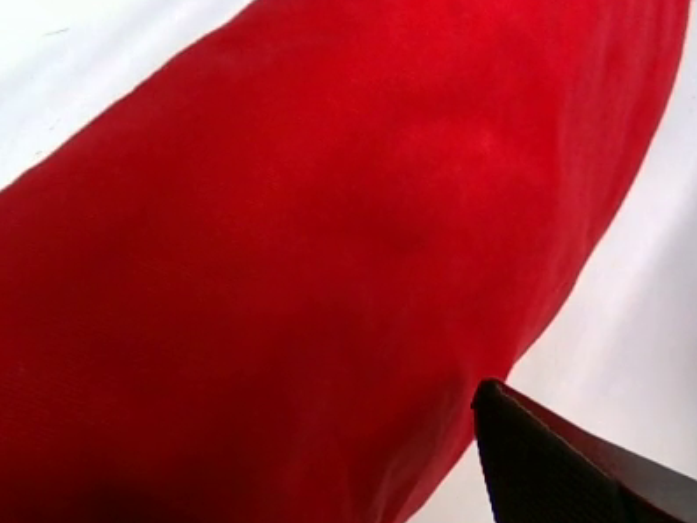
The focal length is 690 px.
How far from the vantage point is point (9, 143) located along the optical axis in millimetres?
395

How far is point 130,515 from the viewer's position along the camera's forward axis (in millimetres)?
89

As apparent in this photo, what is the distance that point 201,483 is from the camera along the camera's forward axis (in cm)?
9.6

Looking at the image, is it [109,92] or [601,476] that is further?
[109,92]

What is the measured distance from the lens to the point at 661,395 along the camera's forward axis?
1.252 feet

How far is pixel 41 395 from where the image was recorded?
0.267 ft

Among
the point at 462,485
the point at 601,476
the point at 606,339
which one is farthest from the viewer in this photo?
the point at 606,339

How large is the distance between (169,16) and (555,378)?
0.334 meters

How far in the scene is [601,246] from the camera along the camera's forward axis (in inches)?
16.67

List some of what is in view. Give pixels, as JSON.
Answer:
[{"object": "red trousers", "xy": [306, 204]}]

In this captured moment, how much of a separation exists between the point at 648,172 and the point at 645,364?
135mm

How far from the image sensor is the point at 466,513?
1.092 feet

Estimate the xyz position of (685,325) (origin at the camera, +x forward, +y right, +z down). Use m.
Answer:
(0.406, 0.193, 0.037)

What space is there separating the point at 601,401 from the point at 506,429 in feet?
0.882

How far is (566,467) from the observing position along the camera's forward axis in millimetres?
102

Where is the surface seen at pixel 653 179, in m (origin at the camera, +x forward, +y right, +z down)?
(0.456, 0.194, -0.051)

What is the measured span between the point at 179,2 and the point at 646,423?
0.390 meters

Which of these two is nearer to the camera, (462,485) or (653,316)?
(462,485)
